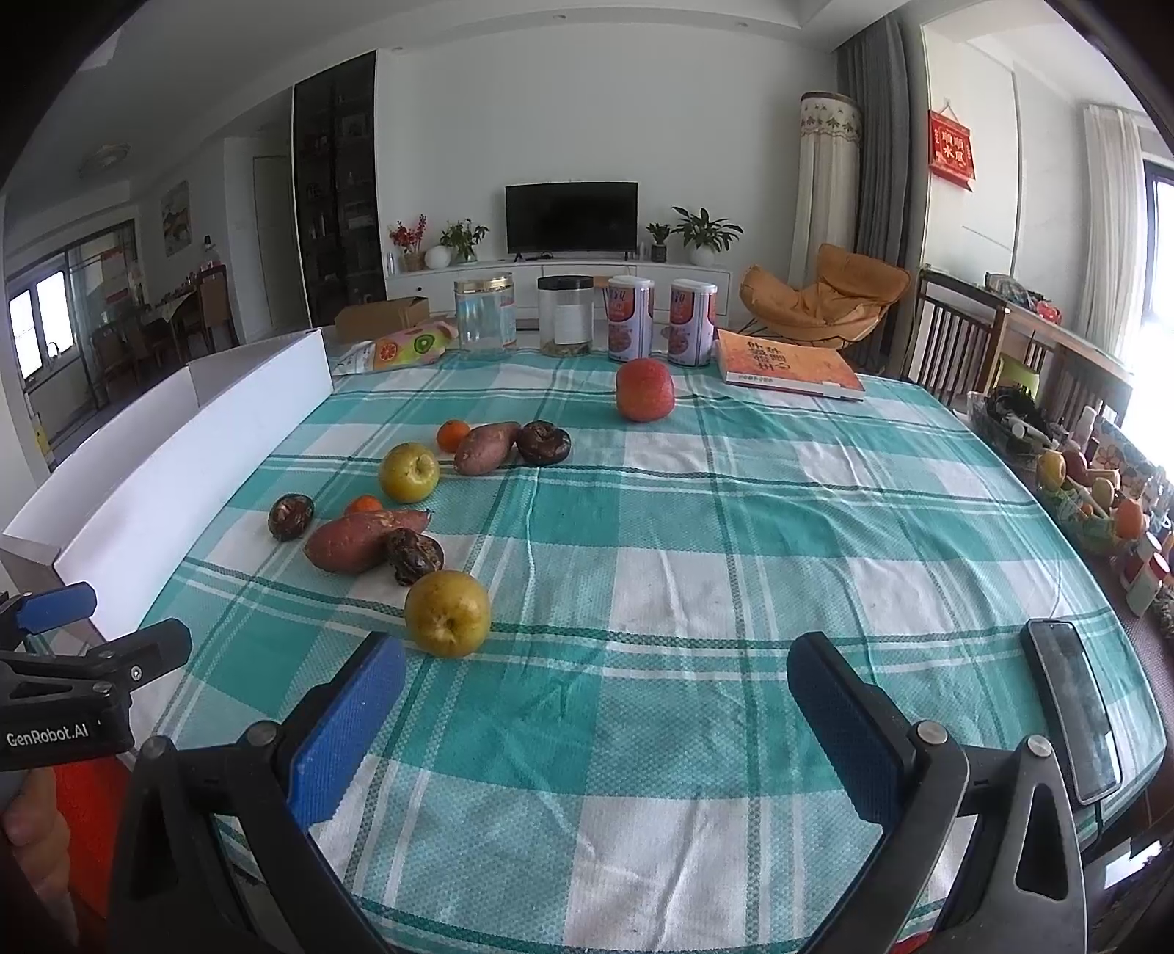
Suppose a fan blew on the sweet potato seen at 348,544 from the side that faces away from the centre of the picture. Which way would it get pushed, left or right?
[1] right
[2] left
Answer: [1]
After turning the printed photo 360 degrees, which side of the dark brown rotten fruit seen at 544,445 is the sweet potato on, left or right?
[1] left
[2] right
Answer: [1]
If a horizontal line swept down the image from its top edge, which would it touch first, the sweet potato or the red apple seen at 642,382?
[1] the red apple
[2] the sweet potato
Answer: [1]
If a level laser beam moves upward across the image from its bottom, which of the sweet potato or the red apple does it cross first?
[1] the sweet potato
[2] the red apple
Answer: [1]
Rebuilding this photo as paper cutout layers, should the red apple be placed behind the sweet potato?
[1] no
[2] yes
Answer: [2]
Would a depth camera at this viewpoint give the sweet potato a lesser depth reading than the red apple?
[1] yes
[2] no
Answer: [1]
